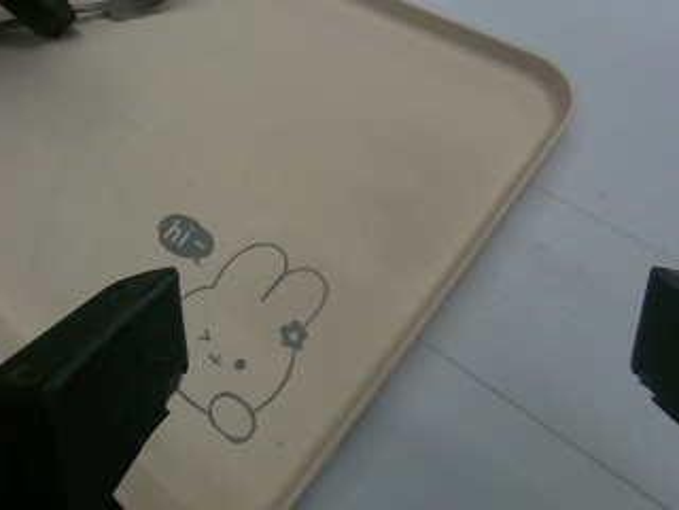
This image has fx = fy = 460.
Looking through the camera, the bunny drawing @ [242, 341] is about 19.2 cm away.
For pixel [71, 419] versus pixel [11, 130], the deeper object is pixel [11, 130].
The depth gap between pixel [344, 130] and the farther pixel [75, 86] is 3.9 cm.
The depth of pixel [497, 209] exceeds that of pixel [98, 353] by 13.8 cm.
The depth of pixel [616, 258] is 19.3 cm.
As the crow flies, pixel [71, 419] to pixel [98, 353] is 0.9 cm.
